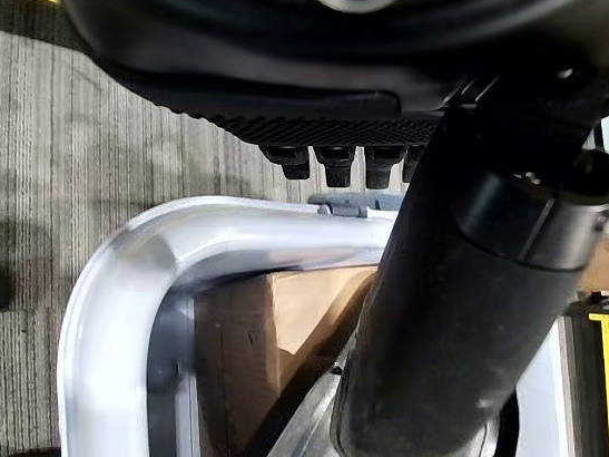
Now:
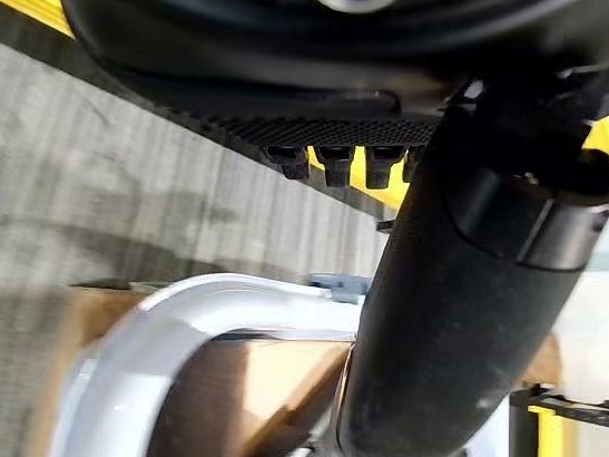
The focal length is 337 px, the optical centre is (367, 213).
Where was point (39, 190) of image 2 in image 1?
[54, 168]
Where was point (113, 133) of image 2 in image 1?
[108, 97]
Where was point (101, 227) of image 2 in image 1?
[124, 196]
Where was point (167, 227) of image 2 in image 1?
[188, 187]
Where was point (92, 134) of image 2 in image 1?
[89, 103]
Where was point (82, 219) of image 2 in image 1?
[103, 191]
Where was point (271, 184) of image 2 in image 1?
hidden
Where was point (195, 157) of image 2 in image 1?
hidden
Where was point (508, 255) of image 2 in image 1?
on the gripper
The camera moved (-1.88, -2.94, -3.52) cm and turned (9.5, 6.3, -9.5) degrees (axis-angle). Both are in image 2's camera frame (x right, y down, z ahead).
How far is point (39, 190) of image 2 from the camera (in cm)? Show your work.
Match in image 1: (54, 168)
Lens distortion: small
Corrected for the turn = (54, 168) rotated by (-9.5, -6.3, 9.5) degrees = (-6, 163)
Parallax in x = -6 - 39 = -45 px
Pixels from centre = -6 - 367 = -373 px
Depth = (focal length * move right - pixels from centre * move ahead) / parallax = (337 * (-1.88) - (-373) * (-3.52)) / (-45) = (-633.56 - 1312.96) / (-45) = -1946.52 / (-45) = 43.3 cm
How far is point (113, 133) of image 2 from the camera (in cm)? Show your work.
Match in image 1: (108, 97)
Lens distortion: small
Corrected for the turn = (108, 97) rotated by (-9.5, -6.3, 9.5) degrees = (80, 104)
Parallax in x = 80 - 113 = -33 px
Pixels from centre = 80 - 367 = -287 px
Depth = (focal length * move right - pixels from centre * move ahead) / parallax = (337 * (-1.88) - (-287) * (-3.52)) / (-33) = (-633.56 - 1010.24) / (-33) = -1643.8 / (-33) = 49.8 cm
